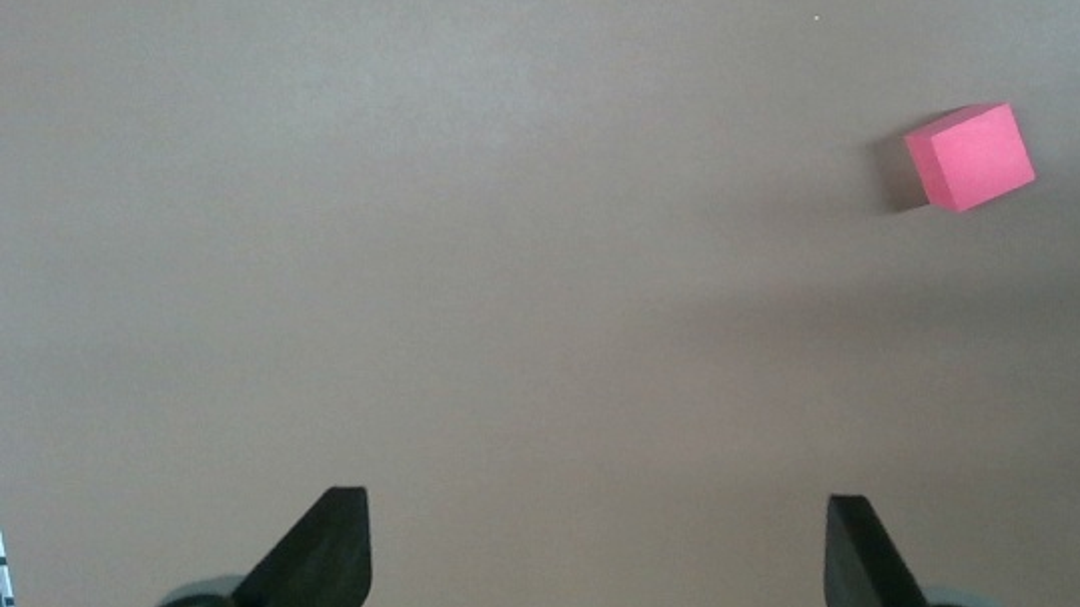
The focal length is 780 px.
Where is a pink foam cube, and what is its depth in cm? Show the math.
Location: (968, 155)
Opposite edges: (953, 112), (987, 200)
Size in pixels = √((987 − 953)² + (200 − 112)²) = 94 px
Actual size ≈ 6.8 cm
Distance from the camera = focal length × actual size / size in pixels = 780 × 6.8 / 94 = 56.4 cm
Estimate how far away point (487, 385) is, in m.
0.644
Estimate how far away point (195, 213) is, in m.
0.628
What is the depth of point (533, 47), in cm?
60.1
